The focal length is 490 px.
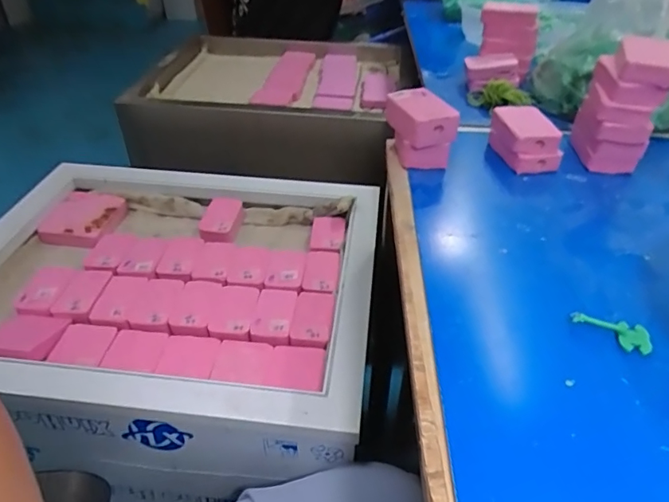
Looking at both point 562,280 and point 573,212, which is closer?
point 562,280

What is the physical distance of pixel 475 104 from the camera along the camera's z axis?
63.4cm

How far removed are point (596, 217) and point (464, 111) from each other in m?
0.242

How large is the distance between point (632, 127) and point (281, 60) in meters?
0.752

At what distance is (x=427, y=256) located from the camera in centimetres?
37.7

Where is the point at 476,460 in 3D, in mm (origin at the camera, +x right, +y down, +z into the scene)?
(73, 108, 253)

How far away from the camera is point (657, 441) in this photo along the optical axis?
263 mm

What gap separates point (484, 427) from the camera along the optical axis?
10.46 inches

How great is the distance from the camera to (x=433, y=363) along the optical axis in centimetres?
30.0

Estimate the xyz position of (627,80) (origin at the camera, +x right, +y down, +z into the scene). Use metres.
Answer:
(0.253, -0.146, 0.421)

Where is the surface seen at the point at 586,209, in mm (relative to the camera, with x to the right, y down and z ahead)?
(224, -36, 435)

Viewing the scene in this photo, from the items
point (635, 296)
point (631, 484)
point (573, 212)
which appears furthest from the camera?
point (573, 212)

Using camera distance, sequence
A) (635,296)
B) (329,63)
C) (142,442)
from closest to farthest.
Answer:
1. (635,296)
2. (142,442)
3. (329,63)

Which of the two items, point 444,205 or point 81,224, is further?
point 81,224

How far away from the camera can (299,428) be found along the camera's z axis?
1.443 ft

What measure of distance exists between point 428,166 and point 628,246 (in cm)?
18.5

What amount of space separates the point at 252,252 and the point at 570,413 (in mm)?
446

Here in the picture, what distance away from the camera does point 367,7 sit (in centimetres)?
126.9

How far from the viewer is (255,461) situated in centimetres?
48.7

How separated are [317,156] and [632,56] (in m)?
0.552

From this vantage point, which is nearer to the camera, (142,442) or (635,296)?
(635,296)

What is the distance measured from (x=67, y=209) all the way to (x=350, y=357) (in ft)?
1.581

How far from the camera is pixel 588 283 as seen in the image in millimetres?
358
